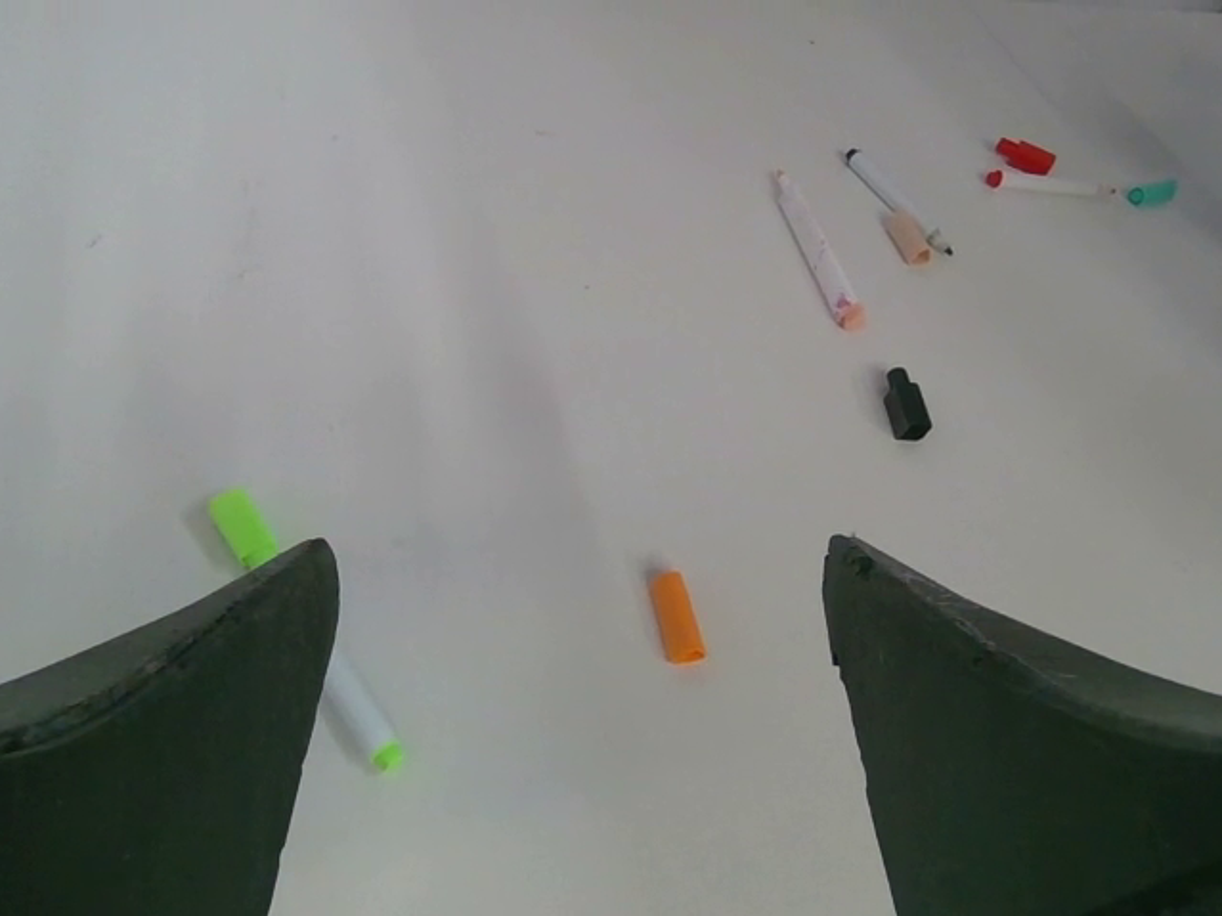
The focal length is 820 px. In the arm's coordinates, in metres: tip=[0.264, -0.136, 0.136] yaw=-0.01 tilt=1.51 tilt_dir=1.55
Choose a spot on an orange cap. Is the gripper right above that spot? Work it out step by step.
Orange cap: pixel (672, 603)
Going straight down, the gripper lands at: (511, 760)
Gap right in the picture ~ 0.052 m
Gap up in the picture ~ 0.055 m
Picture right, in the arm's axes = (cos(yaw), sin(yaw)) = (cos(-0.01), sin(-0.01)) = (1.000, -0.010)
Picture up, in the arm's axes = (-sin(yaw), cos(yaw)) = (0.010, 1.000)
Move = gap right * picture right + gap up * picture up = 0.052 * (1.000, -0.010) + 0.055 * (0.010, 1.000) = (0.053, 0.054) m
New position = tip + move = (0.264, -0.136) + (0.053, 0.054) = (0.317, -0.082) m
Length of the move = sqrt(0.053**2 + 0.054**2) = 0.076 m
Lined up (within 0.02 m)? 0.076 >= 0.02, so no
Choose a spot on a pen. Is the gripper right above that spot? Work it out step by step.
Pen: pixel (857, 161)
Going straight down, the gripper lands at: (511, 760)
Gap right in the picture ~ 0.177 m
Gap up in the picture ~ 0.332 m
Picture right, in the arm's axes = (cos(yaw), sin(yaw)) = (cos(-0.01), sin(-0.01)) = (1.000, -0.010)
Picture up, in the arm's axes = (-sin(yaw), cos(yaw)) = (0.010, 1.000)
Move = gap right * picture right + gap up * picture up = 0.177 * (1.000, -0.010) + 0.332 * (0.010, 1.000) = (0.180, 0.330) m
New position = tip + move = (0.264, -0.136) + (0.180, 0.330) = (0.444, 0.194) m
Length of the move = sqrt(0.180**2 + 0.330**2) = 0.376 m
Lined up (within 0.02 m)? 0.376 >= 0.02, so no
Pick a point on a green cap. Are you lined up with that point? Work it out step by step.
Green cap: pixel (232, 511)
Going straight down, the gripper lands at: (511, 760)
Gap right in the picture ~ -0.098 m
Gap up in the picture ~ 0.073 m
Picture right, in the arm's axes = (cos(yaw), sin(yaw)) = (cos(-0.01), sin(-0.01)) = (1.000, -0.010)
Picture up, in the arm's axes = (-sin(yaw), cos(yaw)) = (0.010, 1.000)
Move = gap right * picture right + gap up * picture up = -0.098 * (1.000, -0.010) + 0.073 * (0.010, 1.000) = (-0.097, 0.074) m
New position = tip + move = (0.264, -0.136) + (-0.097, 0.074) = (0.167, -0.062) m
Length of the move = sqrt((-0.097)**2 + 0.074**2) = 0.122 m
Lined up (within 0.02 m)? 0.122 >= 0.02, so no
